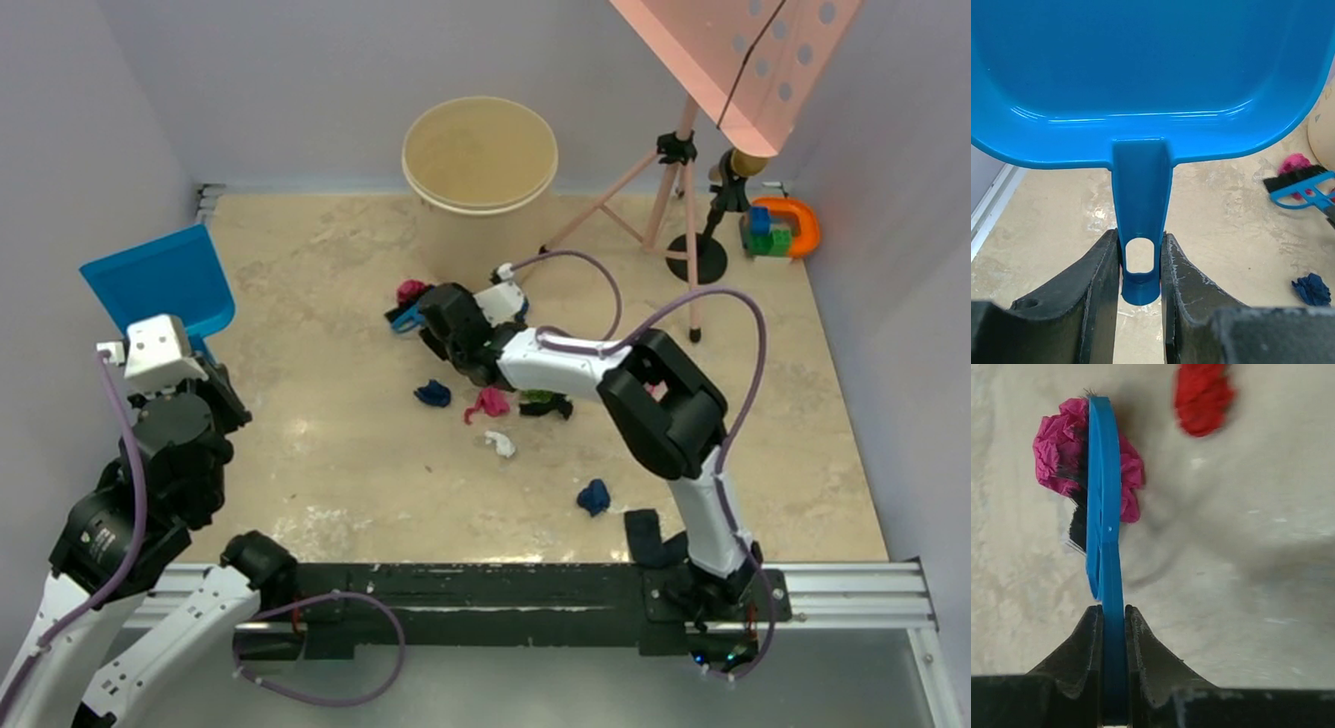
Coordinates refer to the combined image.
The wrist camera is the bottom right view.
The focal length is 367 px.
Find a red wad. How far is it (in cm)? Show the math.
Location: (1201, 394)
Opposite edges: (1174, 400), (1233, 400)
Size in pixels = 1233 - 1174 = 59 px
Real size ≈ 2.5 cm
Distance from the camera = focal length * real size / size in pixels = 367 * 2.5 / 59 = 15.6 cm
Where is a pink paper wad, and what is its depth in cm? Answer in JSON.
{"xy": [1050, 457], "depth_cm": 19.9}
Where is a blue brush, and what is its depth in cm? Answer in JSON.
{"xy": [1103, 524], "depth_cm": 13.5}
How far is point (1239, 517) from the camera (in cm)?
16.2
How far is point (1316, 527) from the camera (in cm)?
14.1
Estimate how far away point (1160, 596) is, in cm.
20.4
